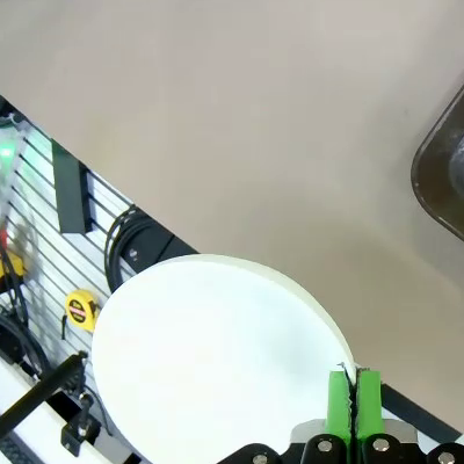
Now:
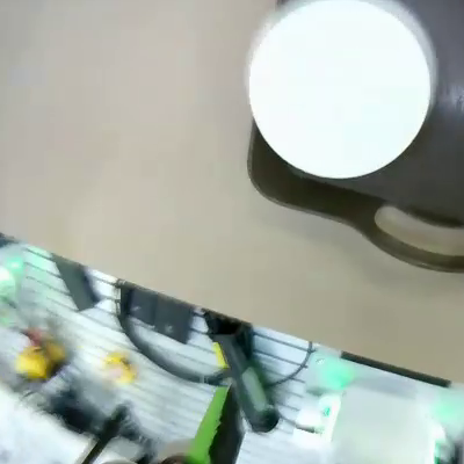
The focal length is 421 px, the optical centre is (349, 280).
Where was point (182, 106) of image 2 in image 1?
[345, 48]
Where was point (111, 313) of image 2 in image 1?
[99, 249]
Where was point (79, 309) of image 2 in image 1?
[62, 230]
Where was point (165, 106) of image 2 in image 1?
[321, 38]
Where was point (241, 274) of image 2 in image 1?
[324, 273]
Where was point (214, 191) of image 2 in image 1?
[338, 164]
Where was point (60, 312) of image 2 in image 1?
[38, 225]
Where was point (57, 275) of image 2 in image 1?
[50, 182]
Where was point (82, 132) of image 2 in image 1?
[187, 24]
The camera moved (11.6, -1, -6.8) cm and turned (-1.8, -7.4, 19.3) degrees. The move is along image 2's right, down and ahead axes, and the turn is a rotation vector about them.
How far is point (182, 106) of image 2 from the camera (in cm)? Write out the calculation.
In image 1: (345, 48)
Lens distortion: too large to triangulate
Depth by eye ≈ 31.2 cm
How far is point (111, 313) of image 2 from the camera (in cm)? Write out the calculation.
In image 1: (99, 249)
Lens distortion: too large to triangulate
Depth by eye ≈ 62.7 cm
